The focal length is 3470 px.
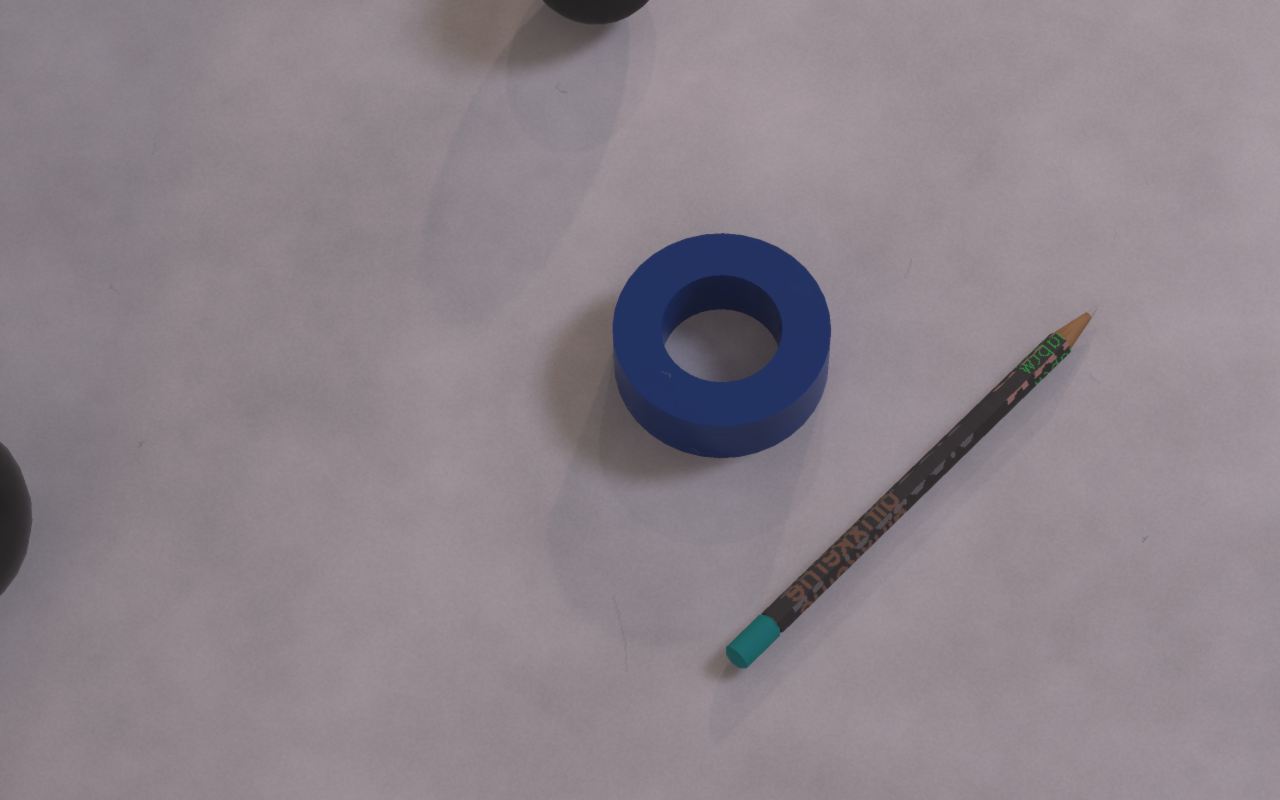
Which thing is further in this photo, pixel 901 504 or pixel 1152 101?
pixel 1152 101

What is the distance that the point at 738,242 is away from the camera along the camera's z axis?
92.6 cm

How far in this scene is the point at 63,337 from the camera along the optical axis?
0.938 m

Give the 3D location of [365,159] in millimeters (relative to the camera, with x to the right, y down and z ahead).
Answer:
(-76, -67, 962)

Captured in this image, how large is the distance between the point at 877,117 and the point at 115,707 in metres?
0.266

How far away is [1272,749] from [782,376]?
0.517 ft

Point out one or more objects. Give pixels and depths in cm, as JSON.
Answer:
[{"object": "pencil", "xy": [904, 494], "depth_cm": 90.5}]

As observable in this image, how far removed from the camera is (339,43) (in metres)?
0.979

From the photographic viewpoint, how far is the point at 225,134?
0.966 m

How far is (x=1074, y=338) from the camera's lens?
927 mm

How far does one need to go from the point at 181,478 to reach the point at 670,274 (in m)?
0.140

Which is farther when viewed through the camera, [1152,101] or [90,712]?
[1152,101]

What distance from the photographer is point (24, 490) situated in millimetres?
880

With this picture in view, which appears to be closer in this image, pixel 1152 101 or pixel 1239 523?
pixel 1239 523

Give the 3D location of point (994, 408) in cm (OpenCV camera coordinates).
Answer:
(9.3, 0.2, 91.6)

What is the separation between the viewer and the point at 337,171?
960mm

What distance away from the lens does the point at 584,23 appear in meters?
0.970

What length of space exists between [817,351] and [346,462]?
0.128m
